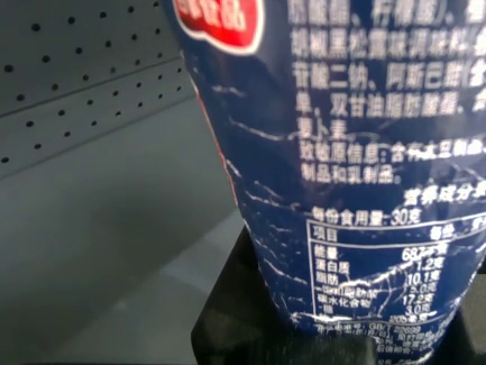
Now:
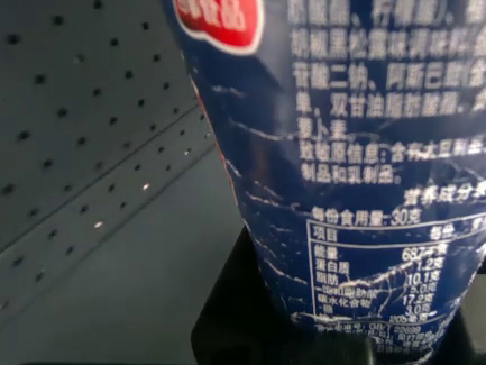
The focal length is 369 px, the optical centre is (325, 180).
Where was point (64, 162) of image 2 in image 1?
[25, 72]
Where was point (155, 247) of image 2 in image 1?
[90, 175]
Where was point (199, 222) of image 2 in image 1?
[136, 164]
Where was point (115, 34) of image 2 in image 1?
out of view
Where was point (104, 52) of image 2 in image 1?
out of view
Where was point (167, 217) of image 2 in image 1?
[107, 154]
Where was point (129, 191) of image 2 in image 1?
[77, 122]
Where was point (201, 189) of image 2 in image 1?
[144, 138]
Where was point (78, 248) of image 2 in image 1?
[14, 159]
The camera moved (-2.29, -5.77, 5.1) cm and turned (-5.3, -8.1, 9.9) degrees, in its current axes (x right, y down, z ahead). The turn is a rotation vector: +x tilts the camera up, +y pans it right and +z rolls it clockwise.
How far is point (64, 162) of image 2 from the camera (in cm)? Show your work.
In image 1: (25, 72)
Lens distortion: too large to triangulate
Depth ≈ 24.2 cm
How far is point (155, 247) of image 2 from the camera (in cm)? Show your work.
In image 1: (90, 175)
Lens distortion: small
Without the rotation = (90, 175) rotated by (5.3, 8.1, -9.9) degrees = (157, 176)
Parallax in y = 176 - 247 = -71 px
Pixels from centre = 176 - 180 = -4 px
Depth = (focal length × move down - pixels from centre × move ahead) / parallax = (369 × (-5.77) - (-4) × 5.1) / (-71) = (-2129.13 - (-20.4)) / (-71) = -2108.73 / (-71) = 29.7 cm
